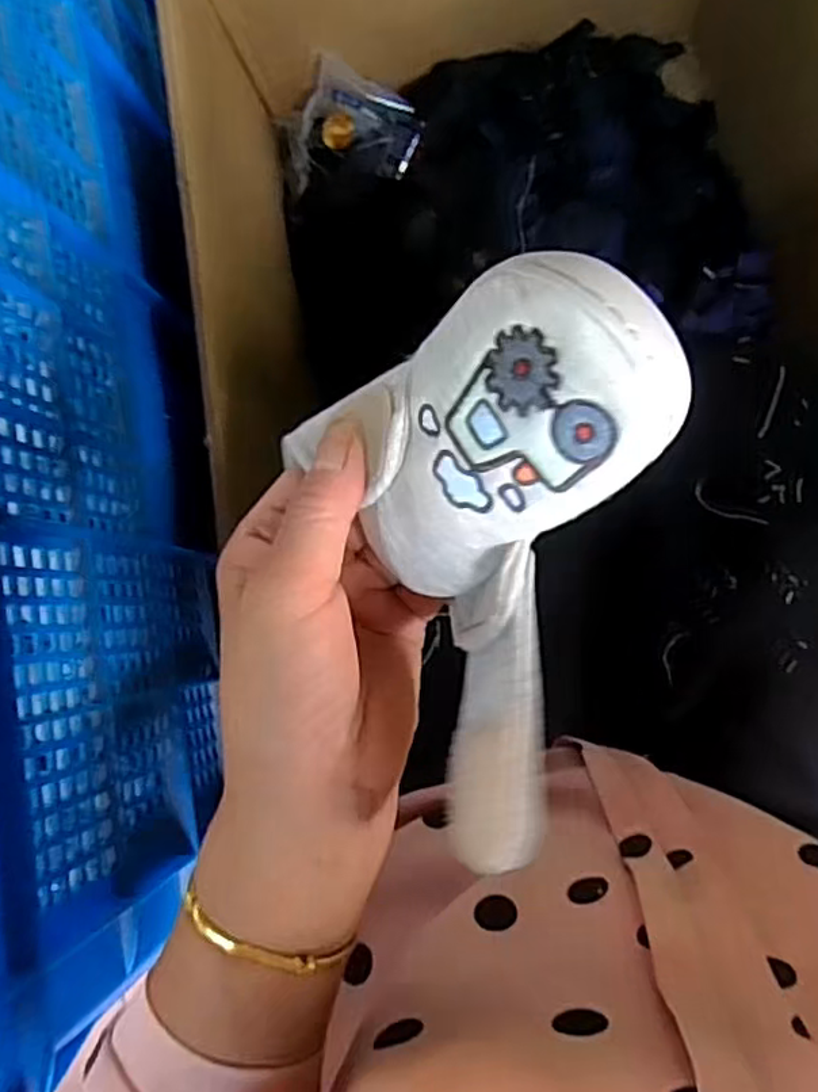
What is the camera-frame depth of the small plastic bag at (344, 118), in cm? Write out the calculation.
Edge pixels: (292, 196), (414, 110)
Physical span parallel to the image plane ≈ 15.1 cm
Apparent span = sqrt((414 - 292)^2 + (196 - 110)^2) = 149 px
Focal length ≈ 790 px
Distance from the camera = focal length * physical span / apparent span = 790 * 15.1 / 149 = 80.1 cm
